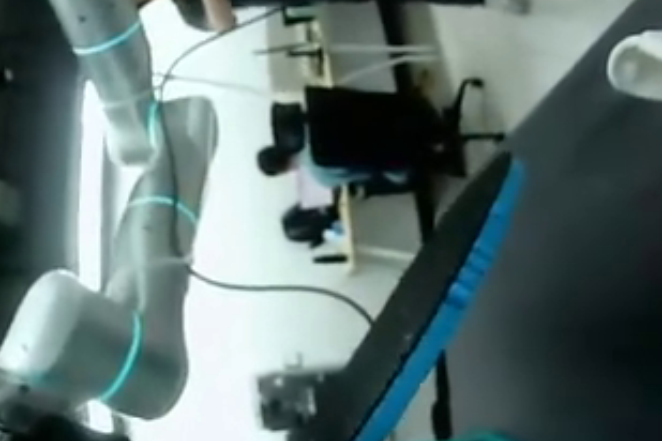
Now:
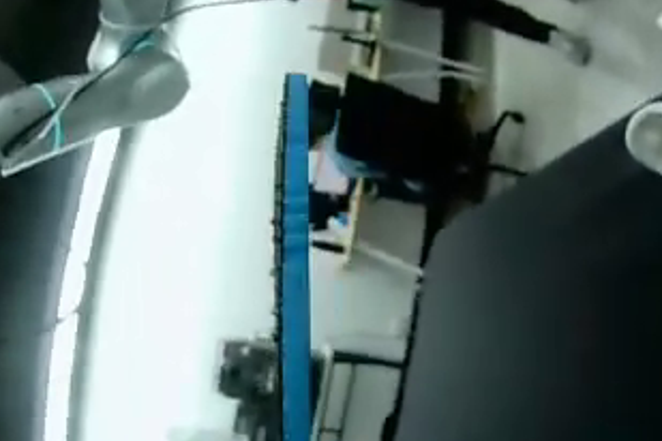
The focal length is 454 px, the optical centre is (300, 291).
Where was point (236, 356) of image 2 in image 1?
[272, 389]
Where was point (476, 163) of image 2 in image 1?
[450, 138]
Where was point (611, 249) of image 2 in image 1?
[609, 180]
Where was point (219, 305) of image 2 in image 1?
[244, 344]
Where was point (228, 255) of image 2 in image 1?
[237, 294]
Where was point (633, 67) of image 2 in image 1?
[571, 2]
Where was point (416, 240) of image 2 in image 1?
[413, 228]
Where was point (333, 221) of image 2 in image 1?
[328, 233]
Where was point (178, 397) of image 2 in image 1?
out of view
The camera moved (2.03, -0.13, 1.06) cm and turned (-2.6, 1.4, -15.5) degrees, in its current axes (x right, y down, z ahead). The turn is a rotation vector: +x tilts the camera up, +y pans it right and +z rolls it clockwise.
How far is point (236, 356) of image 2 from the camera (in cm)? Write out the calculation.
Match in image 1: (272, 389)
Lens distortion: small
Without the rotation = (272, 389) rotated by (2.6, -1.4, 15.5) degrees = (239, 356)
Shift in x = 239 − 236 = 3 px, too small to triangulate
Depth by eye ≈ 276.8 cm
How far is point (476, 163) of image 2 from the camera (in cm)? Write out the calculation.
Match in image 1: (450, 138)
Lens distortion: too large to triangulate
Depth by eye ≈ 215.9 cm
